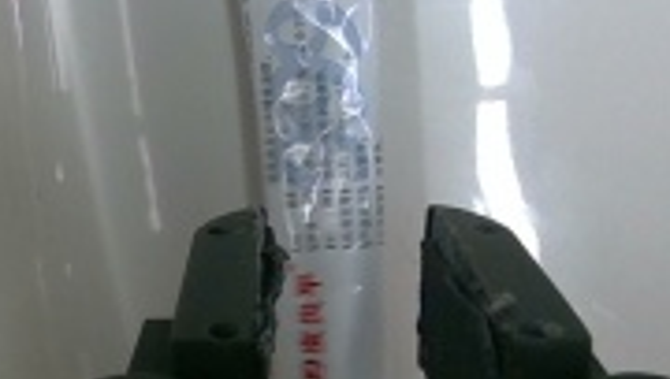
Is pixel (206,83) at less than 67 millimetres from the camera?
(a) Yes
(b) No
b
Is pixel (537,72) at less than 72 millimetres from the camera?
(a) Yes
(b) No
b
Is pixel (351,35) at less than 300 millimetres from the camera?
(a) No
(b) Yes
b
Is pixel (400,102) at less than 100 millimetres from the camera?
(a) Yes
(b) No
b
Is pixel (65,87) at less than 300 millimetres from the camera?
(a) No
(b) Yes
b
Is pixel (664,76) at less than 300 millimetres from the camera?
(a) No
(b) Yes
b
